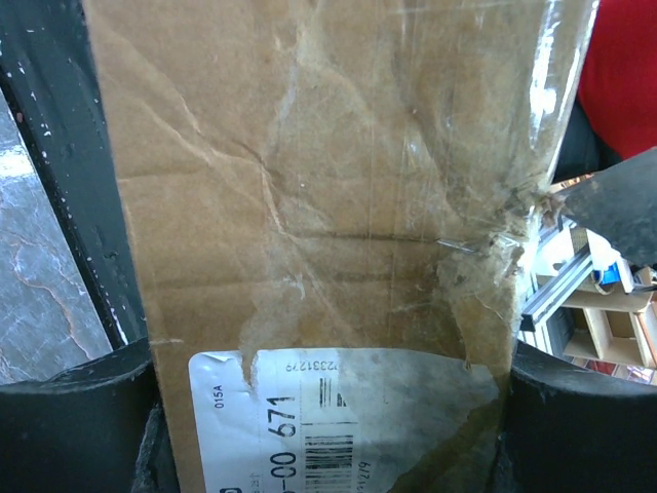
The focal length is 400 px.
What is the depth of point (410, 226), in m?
0.068
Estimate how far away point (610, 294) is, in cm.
209.8
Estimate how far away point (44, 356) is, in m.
0.269
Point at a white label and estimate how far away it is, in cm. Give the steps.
Position in the image: (330, 420)
Edges: (196, 420), (466, 420)
Apparent size = 466 - 196 = 270 px
True size: about 5.4 cm
Distance = focal length * true size / apparent size = 400 * 5.4 / 270 = 8.0 cm
